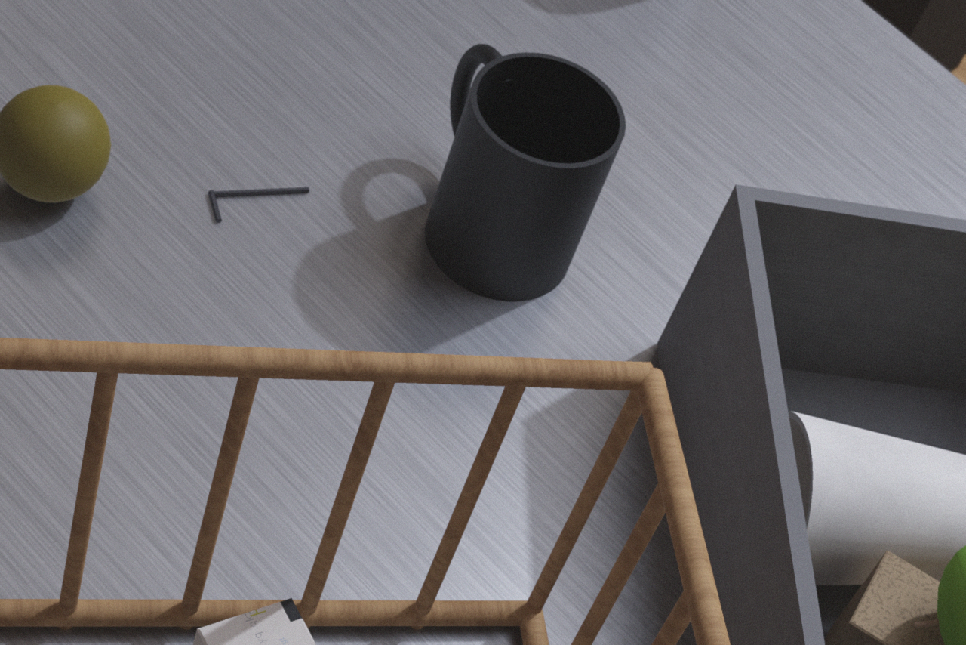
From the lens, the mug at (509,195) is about 97 cm away.
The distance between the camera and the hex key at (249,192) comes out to 103 cm.
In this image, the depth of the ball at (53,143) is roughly 95 cm.
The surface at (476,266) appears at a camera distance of 101 cm.
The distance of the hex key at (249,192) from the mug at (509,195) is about 14 cm.
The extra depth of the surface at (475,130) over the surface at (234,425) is 21 cm.
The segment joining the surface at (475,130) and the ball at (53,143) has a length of 20 cm.
